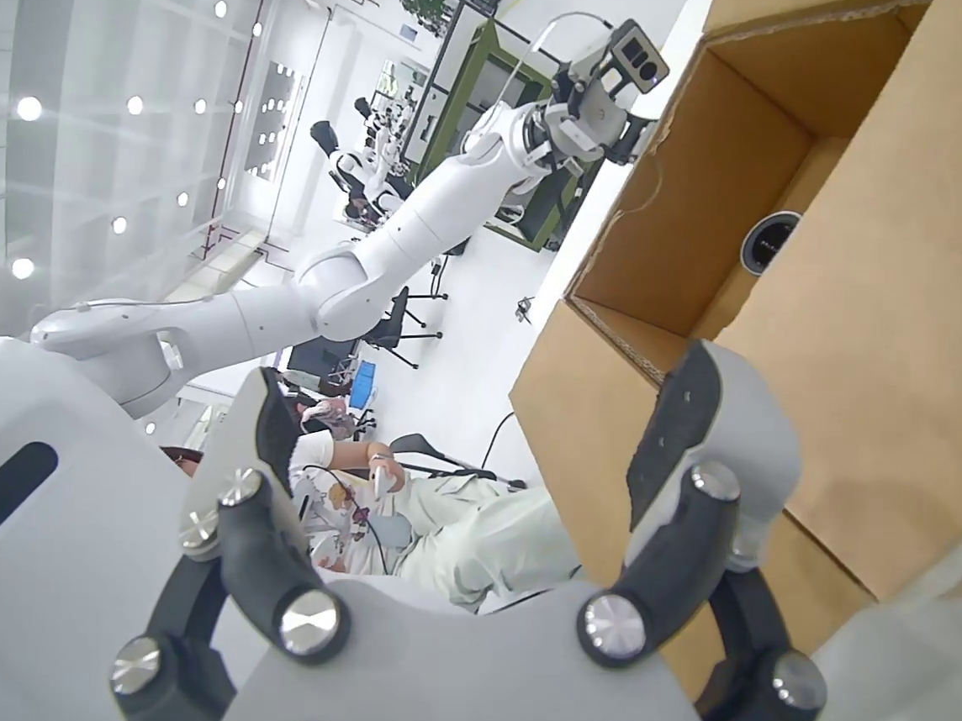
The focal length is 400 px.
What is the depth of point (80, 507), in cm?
24.2
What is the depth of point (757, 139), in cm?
34.2
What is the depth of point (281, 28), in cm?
494.3
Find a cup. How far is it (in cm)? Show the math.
Location: (769, 239)
Edges: (744, 268), (785, 210)
Span in pixels = sqrt((785 - 744)^2 + (268 - 210)^2) = 71 px
Physical span: about 5.1 cm
Depth = focal length * physical span / span in pixels = 400 * 5.1 / 71 = 28.7 cm
